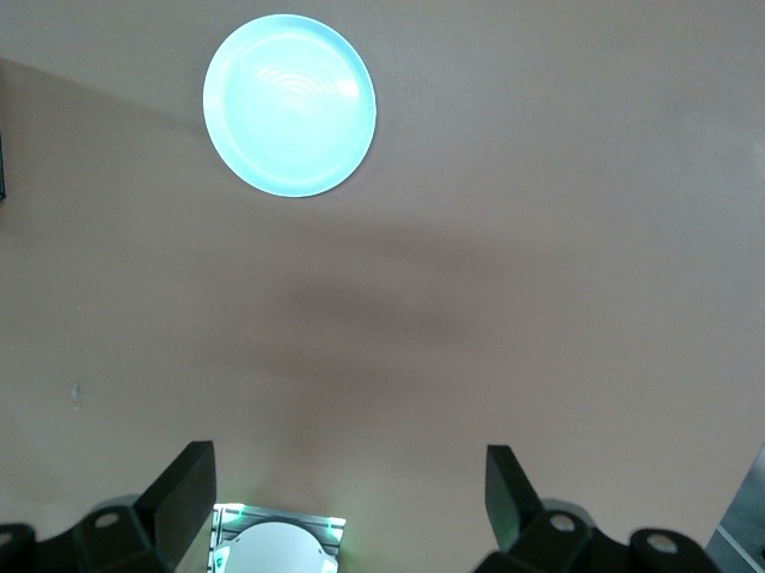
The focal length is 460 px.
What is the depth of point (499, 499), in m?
0.131
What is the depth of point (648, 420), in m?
0.658
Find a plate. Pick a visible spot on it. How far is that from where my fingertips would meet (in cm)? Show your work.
Where the fingertips would meet: at (355, 456), depth ≈ 16.4 cm
Plate: at (288, 98), depth ≈ 51.0 cm
Ahead = object depth − fingertip depth = 51.0 − 16.4 = 34.6 cm
Right of the fingertips ≈ -9.6 cm
Down from the fingertips ≈ -27.0 cm
Straight-line distance = √(ahead² + right² + down²) = √(34.6² + (-9.6)² + (-27.0)²) = 44.9 cm
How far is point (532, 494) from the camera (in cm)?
11.8
